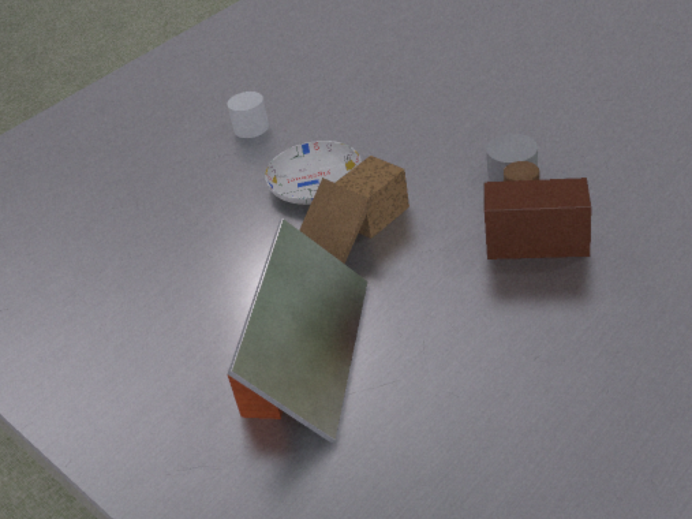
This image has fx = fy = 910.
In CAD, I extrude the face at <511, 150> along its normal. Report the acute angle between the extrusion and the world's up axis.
0°

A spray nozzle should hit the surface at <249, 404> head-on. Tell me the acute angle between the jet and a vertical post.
90°

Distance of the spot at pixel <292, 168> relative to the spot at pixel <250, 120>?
0.10 metres

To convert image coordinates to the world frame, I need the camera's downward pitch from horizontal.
41°

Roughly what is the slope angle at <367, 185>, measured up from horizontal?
0°

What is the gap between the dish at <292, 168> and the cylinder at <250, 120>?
0.08 metres

